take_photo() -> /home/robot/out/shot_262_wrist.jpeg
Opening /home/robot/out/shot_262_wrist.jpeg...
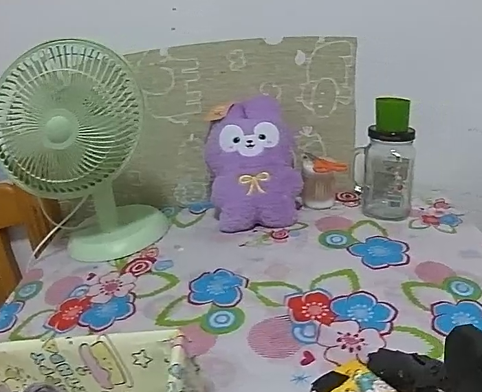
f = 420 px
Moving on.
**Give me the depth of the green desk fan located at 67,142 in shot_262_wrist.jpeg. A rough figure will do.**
0.50 m

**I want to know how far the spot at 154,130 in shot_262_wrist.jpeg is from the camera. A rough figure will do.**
0.74 m

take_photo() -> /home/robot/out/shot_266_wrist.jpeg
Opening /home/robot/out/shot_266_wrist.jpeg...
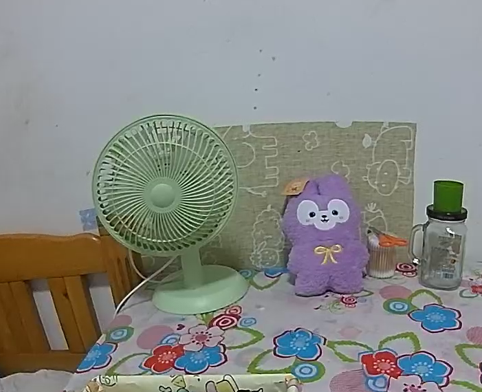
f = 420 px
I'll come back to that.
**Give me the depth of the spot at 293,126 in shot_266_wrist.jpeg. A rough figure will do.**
0.79 m

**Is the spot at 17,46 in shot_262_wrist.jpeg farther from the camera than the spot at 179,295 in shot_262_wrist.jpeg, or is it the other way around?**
the spot at 17,46 in shot_262_wrist.jpeg

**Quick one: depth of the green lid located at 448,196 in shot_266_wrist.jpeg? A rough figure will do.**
0.64 m

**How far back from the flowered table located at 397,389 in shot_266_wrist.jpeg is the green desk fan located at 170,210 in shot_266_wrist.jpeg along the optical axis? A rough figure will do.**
0.17 m

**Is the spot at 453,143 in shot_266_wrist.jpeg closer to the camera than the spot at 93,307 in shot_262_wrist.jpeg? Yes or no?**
no

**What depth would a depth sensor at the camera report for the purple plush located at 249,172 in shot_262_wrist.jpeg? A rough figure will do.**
0.63 m

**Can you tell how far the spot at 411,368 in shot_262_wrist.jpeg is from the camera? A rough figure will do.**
0.30 m

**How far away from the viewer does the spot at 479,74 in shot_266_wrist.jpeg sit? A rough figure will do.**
0.72 m

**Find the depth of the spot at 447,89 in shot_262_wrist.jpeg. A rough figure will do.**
0.70 m

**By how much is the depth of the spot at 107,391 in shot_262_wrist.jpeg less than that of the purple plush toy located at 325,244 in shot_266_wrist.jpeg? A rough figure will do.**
0.41 m

